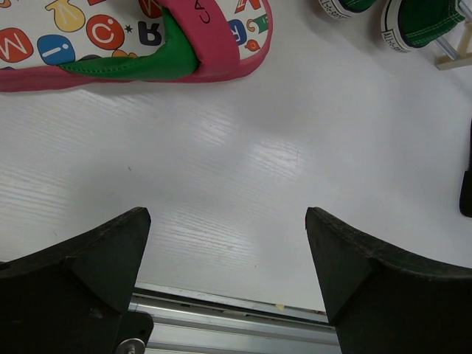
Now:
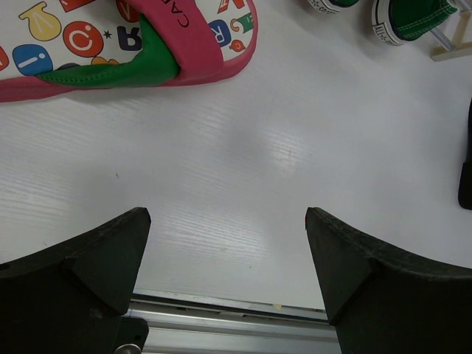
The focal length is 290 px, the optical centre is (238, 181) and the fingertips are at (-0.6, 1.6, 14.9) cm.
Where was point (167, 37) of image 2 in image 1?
[189, 32]
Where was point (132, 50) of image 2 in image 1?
[151, 45]
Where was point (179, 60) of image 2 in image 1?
[200, 56]
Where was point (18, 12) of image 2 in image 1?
[45, 3]
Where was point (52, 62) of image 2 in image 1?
[75, 53]
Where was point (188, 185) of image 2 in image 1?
[197, 181]
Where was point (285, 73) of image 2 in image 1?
[296, 75]
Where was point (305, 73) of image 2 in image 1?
[315, 76]
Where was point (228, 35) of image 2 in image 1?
[244, 35]
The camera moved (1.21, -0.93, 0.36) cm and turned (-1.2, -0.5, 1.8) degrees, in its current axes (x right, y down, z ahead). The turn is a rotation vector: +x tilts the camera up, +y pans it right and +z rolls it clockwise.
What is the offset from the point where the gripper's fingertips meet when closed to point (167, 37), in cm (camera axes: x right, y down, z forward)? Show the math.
In image 1: (189, 32)
Lens distortion: small
Corrected for the turn = (189, 32) rotated by (1.2, 0.5, -1.8) degrees = (186, 26)
Disparity in x = 186 − 167 = 19 px
Pixels from centre = 186 − 238 = -52 px
Depth = (focal length × move right − pixels from centre × move ahead) / disparity = (290 × 1.21 − (-52) × 0.36) / 19 = (350.9 − (-18.72)) / 19 = 369.62 / 19 = 19.5 cm
Right of the camera = (x − centre x) × depth / focal length = (167 − 238) × 19.5 / 290 = -4.8 cm
Down from the camera = (y − centre y) × depth / focal length = (37 − 181) × 19.5 / 290 = -9.7 cm
From the fingertips = (right, down, depth) − fingertips = (-4.8, -9.7, 19.5) − (-0.6, 1.6, 14.9) = (-4.2, -11.3, 4.6) cm
Is that point where the fingertips would close? no
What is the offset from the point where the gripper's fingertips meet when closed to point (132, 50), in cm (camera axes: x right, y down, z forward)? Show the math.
In image 1: (151, 45)
Lens distortion: small
Corrected for the turn = (151, 45) rotated by (1.2, 0.5, -1.8) degrees = (149, 41)
Disparity in x = 149 − 132 = 17 px
Pixels from centre = 149 − 238 = -89 px
Depth = (focal length × move right − pixels from centre × move ahead) / disparity = (290 × 1.21 − (-89) × 0.36) / 17 = (350.9 − (-32.04)) / 17 = 382.94 / 17 = 22.5 cm
Right of the camera ≈ -8.3 cm
Down from the camera ≈ -10.3 cm
From the fingertips = (right, down, depth) − fingertips = (-8.3, -10.3, 22.5) − (-0.6, 1.6, 14.9) = (-7.7, -11.9, 7.6) cm
Is that point where the fingertips would close? no
